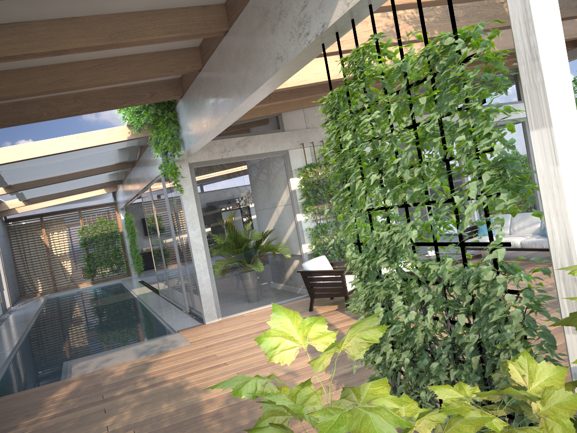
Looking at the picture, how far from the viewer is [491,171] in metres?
2.21

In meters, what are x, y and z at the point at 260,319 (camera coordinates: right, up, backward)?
(-0.43, -1.61, -7.76)

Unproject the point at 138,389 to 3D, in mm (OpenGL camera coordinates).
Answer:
(-1627, -1879, -5436)

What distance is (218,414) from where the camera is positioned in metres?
4.34

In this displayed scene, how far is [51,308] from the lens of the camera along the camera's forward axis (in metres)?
15.1

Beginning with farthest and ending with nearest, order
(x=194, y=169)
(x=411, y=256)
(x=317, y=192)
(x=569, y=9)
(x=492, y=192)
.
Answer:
1. (x=317, y=192)
2. (x=194, y=169)
3. (x=569, y=9)
4. (x=411, y=256)
5. (x=492, y=192)

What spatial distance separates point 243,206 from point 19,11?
5.08m

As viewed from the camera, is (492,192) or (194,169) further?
(194,169)

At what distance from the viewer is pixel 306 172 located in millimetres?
8857

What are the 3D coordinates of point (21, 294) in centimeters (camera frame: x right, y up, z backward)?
(-1051, -305, -1968)

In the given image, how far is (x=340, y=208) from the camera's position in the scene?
3.49 meters

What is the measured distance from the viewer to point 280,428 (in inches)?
33.7

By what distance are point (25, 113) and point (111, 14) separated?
2.49 metres

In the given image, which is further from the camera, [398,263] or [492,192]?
[398,263]

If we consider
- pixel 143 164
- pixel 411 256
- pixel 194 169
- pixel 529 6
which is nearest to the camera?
pixel 529 6

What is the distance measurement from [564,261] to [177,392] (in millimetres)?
4201

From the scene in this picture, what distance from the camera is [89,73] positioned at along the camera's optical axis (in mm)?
5326

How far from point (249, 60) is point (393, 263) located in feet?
7.69

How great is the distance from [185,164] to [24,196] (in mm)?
9101

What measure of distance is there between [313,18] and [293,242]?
596 cm

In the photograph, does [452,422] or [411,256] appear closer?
[452,422]

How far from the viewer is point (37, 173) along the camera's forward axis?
36.7ft

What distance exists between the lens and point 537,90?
1892mm
